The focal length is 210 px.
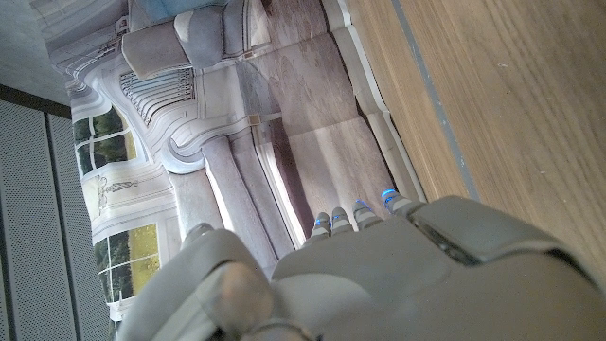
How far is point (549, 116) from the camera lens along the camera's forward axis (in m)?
0.143

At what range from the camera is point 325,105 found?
455 mm

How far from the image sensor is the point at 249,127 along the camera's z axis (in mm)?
442

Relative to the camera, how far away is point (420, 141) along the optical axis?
0.345 m

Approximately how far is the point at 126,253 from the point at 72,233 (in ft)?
2.929

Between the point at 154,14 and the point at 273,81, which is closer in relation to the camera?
the point at 273,81

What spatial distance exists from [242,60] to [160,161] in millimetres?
330

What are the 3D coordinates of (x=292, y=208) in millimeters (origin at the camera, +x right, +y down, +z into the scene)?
(-23, 49, 405)

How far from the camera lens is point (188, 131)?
1.513 feet

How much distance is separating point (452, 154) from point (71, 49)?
1.024 m

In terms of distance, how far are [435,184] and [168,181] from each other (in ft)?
2.097

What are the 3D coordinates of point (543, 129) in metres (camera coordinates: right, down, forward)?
(0.170, -0.034, 0.149)

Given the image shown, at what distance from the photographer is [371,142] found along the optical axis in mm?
419

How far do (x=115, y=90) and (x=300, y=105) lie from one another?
493 mm

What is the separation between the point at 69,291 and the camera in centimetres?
99.4

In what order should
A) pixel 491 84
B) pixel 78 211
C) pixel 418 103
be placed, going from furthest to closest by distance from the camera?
pixel 78 211 > pixel 418 103 > pixel 491 84

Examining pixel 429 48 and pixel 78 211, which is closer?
pixel 429 48

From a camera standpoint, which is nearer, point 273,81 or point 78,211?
point 273,81

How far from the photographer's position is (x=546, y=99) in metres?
0.141

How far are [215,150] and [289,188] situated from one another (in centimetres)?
17.9

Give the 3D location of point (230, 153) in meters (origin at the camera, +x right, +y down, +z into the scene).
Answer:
(-0.151, -0.051, 0.431)

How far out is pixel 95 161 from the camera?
610 mm

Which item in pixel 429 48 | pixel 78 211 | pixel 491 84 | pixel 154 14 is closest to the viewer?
pixel 491 84
